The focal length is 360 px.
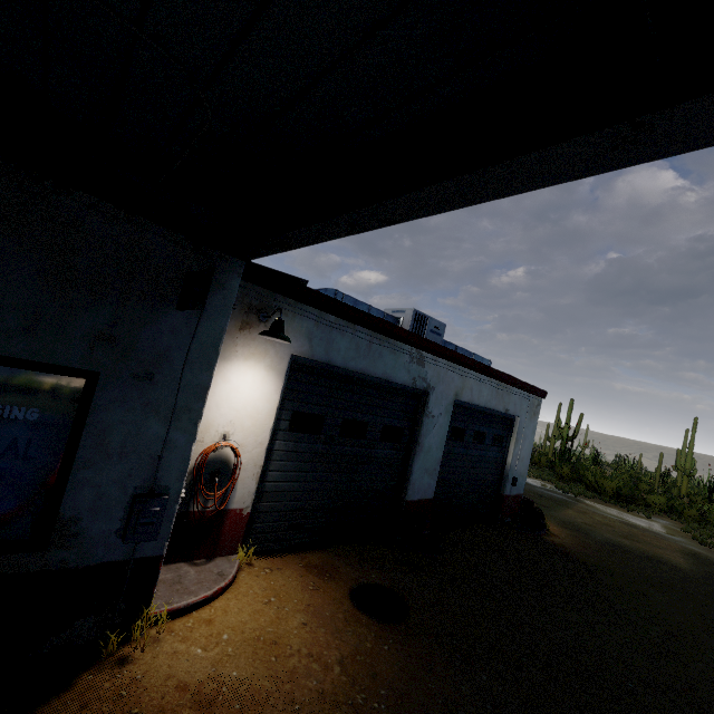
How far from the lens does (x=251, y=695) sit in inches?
129

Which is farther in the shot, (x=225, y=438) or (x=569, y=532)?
(x=569, y=532)

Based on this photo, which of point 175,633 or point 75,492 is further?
point 175,633

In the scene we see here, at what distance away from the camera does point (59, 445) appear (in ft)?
10.2

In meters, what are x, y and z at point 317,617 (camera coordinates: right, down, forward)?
(-0.51, 3.33, 4.57)

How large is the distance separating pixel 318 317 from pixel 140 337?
2793 millimetres

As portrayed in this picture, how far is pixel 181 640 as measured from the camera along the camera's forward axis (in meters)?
3.65

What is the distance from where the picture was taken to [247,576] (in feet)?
16.5

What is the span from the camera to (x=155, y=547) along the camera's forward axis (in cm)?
366

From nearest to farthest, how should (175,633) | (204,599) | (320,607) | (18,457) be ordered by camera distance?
(18,457), (175,633), (204,599), (320,607)

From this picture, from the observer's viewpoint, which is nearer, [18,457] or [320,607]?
[18,457]

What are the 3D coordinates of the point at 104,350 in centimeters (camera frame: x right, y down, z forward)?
(-228, -6, 322)

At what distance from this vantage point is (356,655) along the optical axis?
407 centimetres

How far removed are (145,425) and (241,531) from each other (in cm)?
261

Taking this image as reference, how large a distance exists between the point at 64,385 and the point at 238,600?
129 inches

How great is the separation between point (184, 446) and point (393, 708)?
11.0 feet

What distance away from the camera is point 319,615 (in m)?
4.63

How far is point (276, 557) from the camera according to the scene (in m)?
5.76

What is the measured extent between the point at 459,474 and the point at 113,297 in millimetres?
8533

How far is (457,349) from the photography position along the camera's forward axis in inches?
414

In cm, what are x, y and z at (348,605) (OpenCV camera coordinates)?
(-12, 348, 501)

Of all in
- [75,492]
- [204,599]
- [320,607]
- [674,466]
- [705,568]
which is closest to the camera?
[75,492]

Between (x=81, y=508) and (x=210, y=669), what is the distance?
1967mm
